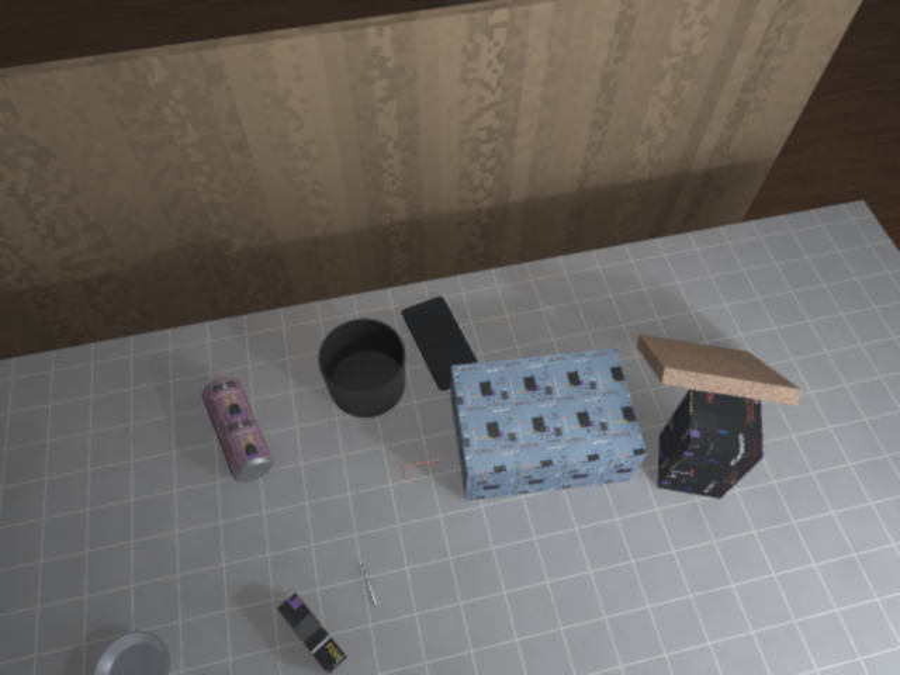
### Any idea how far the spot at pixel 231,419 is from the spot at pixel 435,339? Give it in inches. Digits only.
11.8

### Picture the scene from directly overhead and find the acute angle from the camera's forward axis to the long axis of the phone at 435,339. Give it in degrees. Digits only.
25

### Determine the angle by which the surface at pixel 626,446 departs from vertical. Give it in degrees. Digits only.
90

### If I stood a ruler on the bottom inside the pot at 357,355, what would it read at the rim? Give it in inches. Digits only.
3.0

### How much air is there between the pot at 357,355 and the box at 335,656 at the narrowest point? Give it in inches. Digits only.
9.4

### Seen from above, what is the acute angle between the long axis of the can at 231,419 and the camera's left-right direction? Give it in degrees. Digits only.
62

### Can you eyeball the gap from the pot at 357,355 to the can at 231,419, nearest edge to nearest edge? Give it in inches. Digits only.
3.9

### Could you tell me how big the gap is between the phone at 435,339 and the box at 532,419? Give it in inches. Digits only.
0.3

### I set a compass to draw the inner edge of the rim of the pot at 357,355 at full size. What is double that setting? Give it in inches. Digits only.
4.2

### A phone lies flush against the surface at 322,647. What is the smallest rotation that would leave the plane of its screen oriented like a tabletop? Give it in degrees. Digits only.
0

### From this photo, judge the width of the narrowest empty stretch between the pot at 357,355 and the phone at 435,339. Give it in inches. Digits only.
1.1

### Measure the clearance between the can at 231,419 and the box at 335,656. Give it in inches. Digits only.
6.3

